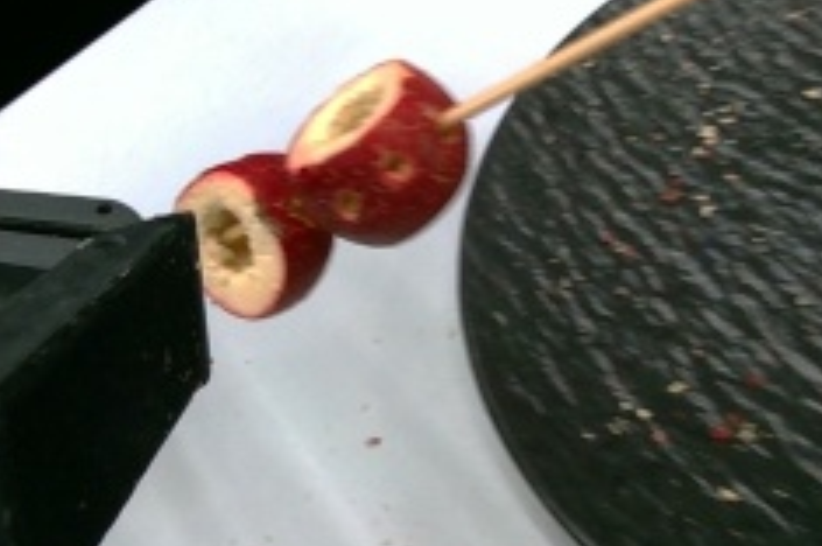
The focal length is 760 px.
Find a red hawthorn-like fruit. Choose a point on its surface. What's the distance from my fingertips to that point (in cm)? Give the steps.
Where the fingertips would meet: pixel (541, 215), depth ≈ 11.2 cm
Red hawthorn-like fruit: pixel (376, 159), depth ≈ 13.6 cm
Ahead = object depth − fingertip depth = 13.6 − 11.2 = 2.4 cm
Right of the fingertips ≈ -2.8 cm
Down from the fingertips ≈ -0.9 cm
Straight-line distance = √(ahead² + right² + down²) = √(2.4² + (-2.8)² + (-0.9)²) = 3.8 cm
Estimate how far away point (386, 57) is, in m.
0.315
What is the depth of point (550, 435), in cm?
16.4
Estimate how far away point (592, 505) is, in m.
0.150
